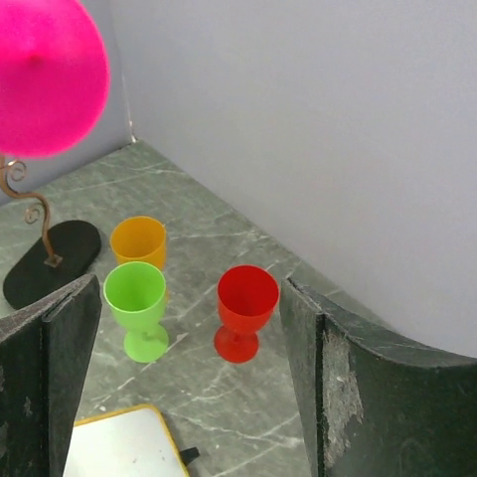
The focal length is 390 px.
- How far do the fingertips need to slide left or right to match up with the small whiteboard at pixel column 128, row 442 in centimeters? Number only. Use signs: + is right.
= -9.6
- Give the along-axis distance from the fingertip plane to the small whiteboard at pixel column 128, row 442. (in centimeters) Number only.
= 3.0
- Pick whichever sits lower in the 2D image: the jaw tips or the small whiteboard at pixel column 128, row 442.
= the small whiteboard at pixel column 128, row 442
